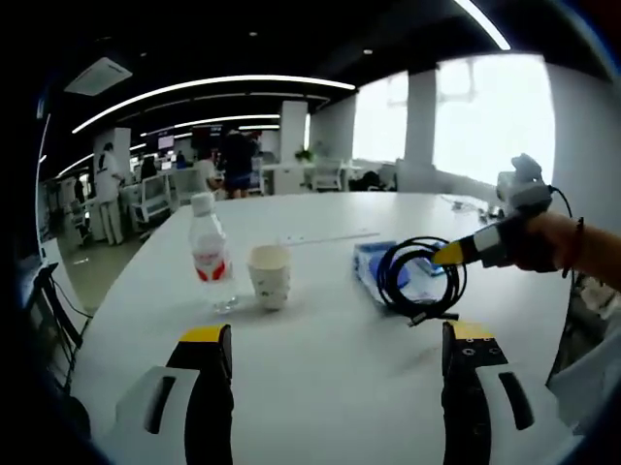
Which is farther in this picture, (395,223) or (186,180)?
(186,180)

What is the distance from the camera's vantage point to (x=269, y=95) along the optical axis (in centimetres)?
422.0

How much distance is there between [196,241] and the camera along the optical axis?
21.9cm

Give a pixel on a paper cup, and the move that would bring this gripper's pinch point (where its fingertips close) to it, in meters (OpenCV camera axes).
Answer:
(269, 275), offset (-0.078, -0.001, 0.134)

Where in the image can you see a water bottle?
(207, 255)

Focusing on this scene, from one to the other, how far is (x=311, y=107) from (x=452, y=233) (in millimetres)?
6334

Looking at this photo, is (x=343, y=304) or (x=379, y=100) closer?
(x=343, y=304)

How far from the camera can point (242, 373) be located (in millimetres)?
184

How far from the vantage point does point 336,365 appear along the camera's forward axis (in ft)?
0.687

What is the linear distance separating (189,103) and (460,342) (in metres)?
6.043

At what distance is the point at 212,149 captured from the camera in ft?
8.441

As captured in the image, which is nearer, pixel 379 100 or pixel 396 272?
pixel 396 272

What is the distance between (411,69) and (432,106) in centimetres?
85.4

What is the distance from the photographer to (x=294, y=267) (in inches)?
16.11

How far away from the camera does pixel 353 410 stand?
0.505 feet

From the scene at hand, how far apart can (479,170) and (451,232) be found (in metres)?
1.969

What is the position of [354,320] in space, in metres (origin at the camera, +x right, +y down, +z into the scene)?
(0.034, 0.120, 0.283)

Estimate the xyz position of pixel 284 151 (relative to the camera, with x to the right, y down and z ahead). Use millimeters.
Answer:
(-1261, -2343, 5139)

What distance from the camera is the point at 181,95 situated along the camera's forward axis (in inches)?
117.24
